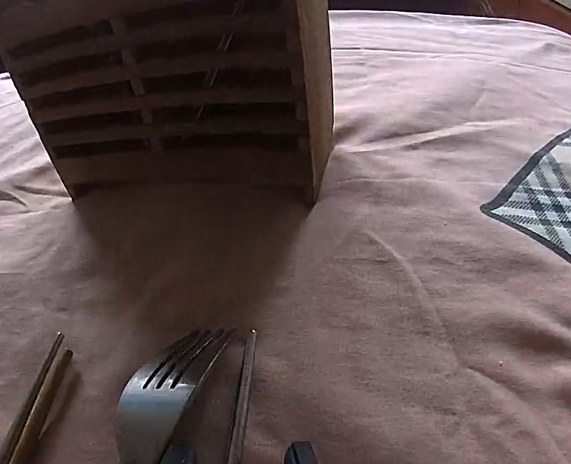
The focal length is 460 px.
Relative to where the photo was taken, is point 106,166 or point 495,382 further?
point 106,166

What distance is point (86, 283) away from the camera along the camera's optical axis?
0.18m

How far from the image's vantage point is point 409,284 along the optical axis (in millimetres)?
165

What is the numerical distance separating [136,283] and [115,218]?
2.00 inches

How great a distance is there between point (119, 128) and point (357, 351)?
149 millimetres

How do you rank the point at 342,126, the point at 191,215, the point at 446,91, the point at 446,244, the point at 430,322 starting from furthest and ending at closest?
1. the point at 446,91
2. the point at 342,126
3. the point at 191,215
4. the point at 446,244
5. the point at 430,322

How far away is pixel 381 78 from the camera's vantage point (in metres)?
0.32

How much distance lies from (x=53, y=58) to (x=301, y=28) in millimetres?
112

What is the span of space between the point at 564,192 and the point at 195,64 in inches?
7.28

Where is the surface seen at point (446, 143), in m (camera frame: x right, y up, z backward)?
(0.089, 0.052, -0.241)

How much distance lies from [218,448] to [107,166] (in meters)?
0.16

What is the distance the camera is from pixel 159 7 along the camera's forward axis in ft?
0.53

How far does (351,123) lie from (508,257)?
0.13m

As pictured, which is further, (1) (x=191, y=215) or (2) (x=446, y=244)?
(1) (x=191, y=215)

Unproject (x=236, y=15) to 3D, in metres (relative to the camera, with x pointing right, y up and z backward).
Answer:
(-0.016, 0.083, -0.159)

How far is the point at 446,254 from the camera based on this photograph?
0.18 m

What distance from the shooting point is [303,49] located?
0.544 ft

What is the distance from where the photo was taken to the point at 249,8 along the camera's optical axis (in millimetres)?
156

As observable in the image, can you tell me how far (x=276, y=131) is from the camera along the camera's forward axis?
7.49 inches

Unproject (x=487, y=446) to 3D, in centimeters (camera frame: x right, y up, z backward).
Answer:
(6.1, -5.9, -11.3)

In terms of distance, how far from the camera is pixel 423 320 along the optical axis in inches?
5.99

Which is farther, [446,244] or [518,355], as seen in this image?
[446,244]

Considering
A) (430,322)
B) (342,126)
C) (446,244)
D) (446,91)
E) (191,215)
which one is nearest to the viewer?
(430,322)
